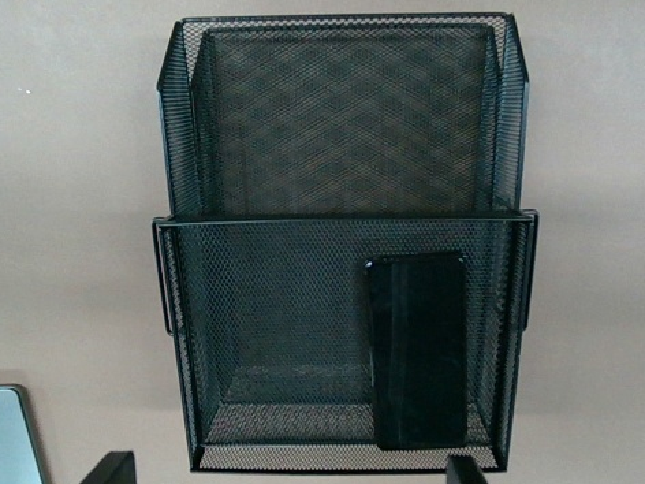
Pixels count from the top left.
Relative to the camera, point (25, 28) is deeper than the long black slab phone at (414, 350) by 3.5 inches.
Relative to the camera, point (574, 278) is deeper than point (375, 442) by 3.7 inches.
Relative to the camera, point (105, 122) is deeper than point (502, 331) by 3.9 inches.
Relative to the camera, point (540, 417) is deeper than point (492, 203) by 4.6 inches.
As the crow flies, the long black slab phone at (414, 350) to point (375, 442) is 3.5 inches.
The 3D distance between point (502, 331) and point (540, 417) comes to 8.7 inches.
